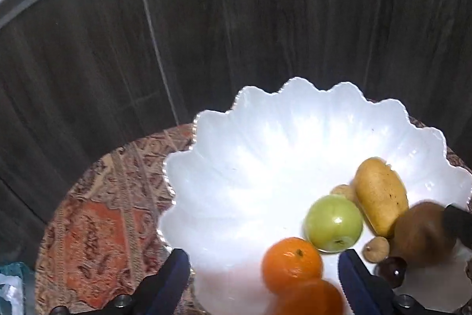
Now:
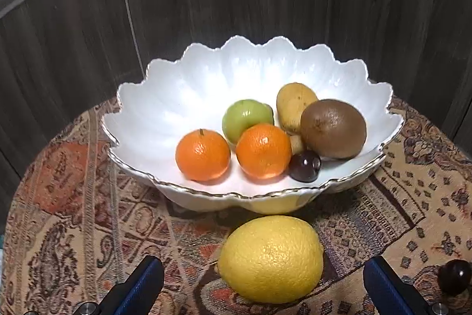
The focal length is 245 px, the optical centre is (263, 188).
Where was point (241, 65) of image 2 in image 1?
[303, 117]
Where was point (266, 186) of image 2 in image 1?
hidden
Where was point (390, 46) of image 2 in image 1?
[444, 84]
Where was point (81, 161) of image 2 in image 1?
[117, 238]
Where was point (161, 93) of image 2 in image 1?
[215, 160]
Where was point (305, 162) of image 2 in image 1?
[396, 273]
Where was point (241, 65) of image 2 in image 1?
[304, 117]
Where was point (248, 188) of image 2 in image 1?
hidden
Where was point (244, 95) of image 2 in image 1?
[309, 157]
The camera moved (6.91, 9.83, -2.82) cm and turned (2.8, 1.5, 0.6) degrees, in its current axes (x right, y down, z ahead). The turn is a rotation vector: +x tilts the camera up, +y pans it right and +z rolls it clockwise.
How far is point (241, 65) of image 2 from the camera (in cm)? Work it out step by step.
In image 1: (304, 117)
Lens distortion: too large to triangulate
Depth ≈ 30.5 cm
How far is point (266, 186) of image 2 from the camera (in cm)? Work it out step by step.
In image 1: hidden, so can't triangulate
Depth ≈ 20.5 cm
